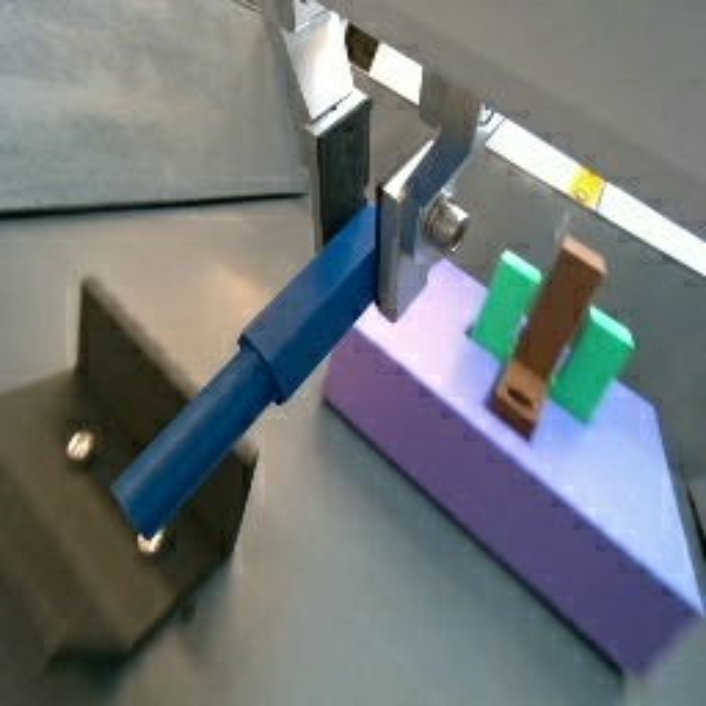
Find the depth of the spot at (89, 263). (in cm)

approximately 31.9 centimeters

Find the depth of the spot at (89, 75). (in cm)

approximately 38.1 centimeters

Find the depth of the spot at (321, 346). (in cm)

approximately 13.2 centimeters

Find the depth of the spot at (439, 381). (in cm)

approximately 27.9 centimeters

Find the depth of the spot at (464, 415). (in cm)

approximately 26.2 centimeters

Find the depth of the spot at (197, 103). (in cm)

approximately 48.1 centimeters

